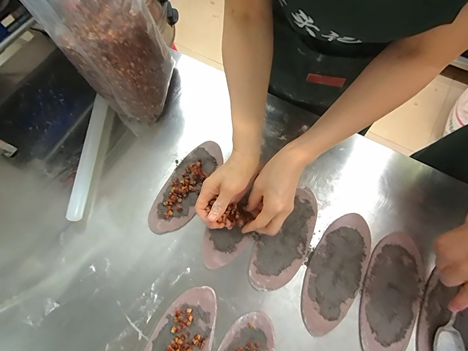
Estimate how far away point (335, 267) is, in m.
0.399
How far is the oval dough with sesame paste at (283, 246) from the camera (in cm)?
42.8
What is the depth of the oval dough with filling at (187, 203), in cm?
46.9
